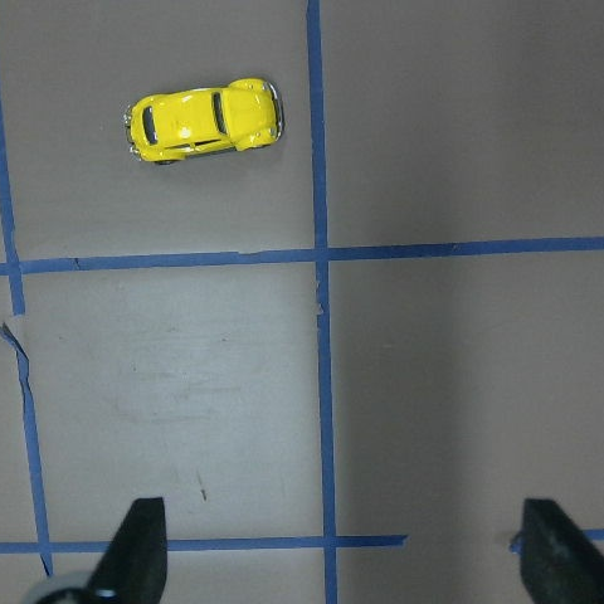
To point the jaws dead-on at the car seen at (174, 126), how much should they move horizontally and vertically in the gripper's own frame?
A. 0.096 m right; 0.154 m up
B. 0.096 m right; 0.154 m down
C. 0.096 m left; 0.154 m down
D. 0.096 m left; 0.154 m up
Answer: D
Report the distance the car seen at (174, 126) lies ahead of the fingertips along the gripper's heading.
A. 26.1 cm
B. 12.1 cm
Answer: A
